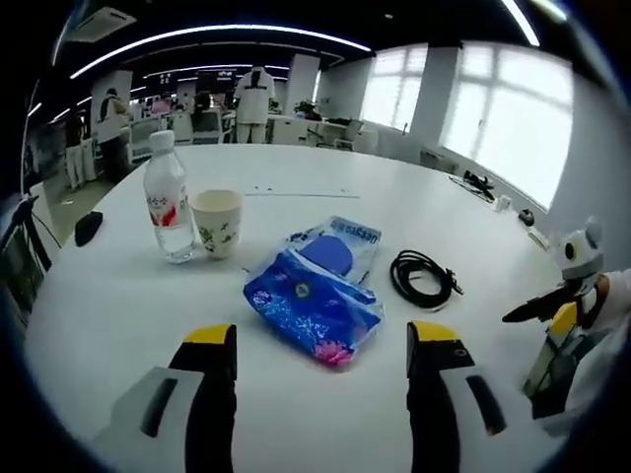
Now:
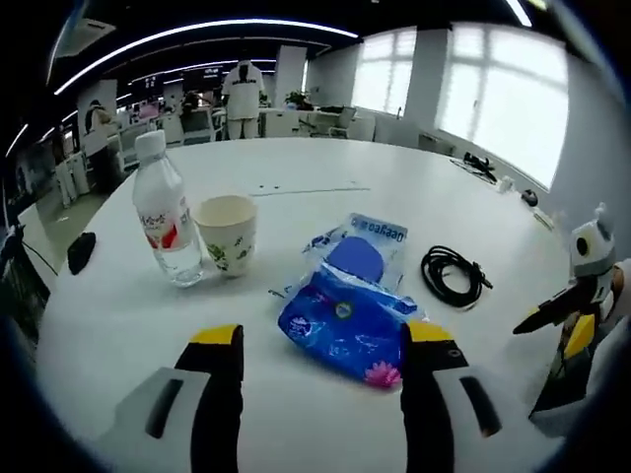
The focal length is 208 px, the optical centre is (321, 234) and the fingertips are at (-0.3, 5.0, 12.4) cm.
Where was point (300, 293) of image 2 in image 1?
[266, 271]
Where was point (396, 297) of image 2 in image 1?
[357, 288]
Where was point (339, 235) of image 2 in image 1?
[317, 233]
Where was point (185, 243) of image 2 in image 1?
[181, 224]
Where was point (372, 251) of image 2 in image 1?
[344, 250]
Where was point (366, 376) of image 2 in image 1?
[316, 352]
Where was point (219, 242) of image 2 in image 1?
[208, 226]
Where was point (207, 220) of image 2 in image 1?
[201, 206]
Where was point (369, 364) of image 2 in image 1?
[318, 340]
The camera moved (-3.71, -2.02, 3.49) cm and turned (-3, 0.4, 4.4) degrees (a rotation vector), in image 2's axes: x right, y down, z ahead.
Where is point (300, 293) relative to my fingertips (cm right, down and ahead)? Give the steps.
In image 1: (266, 271)
Lens distortion: small
Corrected for the turn = (266, 271) rotated by (3, -0.4, -4.4) degrees = (267, 264)
Disparity in x = 267 − 300 = -33 px
Pixels from centre = 267 − 321 = -54 px
Depth = (focal length × move right − pixels from centre × move ahead) ÷ disparity = (208 × (-3.71) − (-54) × 3.49) ÷ (-33) = (-771.68 − (-188.46)) ÷ (-33) = -583.22 ÷ (-33) = 17.7 cm
Right of the camera = (x − centre x) × depth ÷ focal length = (300 − 321) × 17.7 ÷ 208 = -1.8 cm
Down from the camera = (y − centre y) × depth ÷ focal length = (293 − 234) × 17.7 ÷ 208 = 5.0 cm
From the fingertips = (right, down, depth) − fingertips = (-1.8, 5.0, 17.7) − (-0.3, 5.0, 12.4) = (-1.5, 0.0, 5.3) cm
Between the fingers? no
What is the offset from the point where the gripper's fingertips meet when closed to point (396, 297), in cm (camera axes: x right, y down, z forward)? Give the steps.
In image 1: (357, 288)
Lens distortion: too large to triangulate
Depth by eye ≈ 22.3 cm
Right of the camera ≈ 8.7 cm
Down from the camera ≈ 7.3 cm
From the fingertips = (right, down, depth) − fingertips = (8.7, 7.3, 22.3) − (-0.3, 5.0, 12.4) = (9.0, 2.3, 9.9) cm
Between the fingers? no
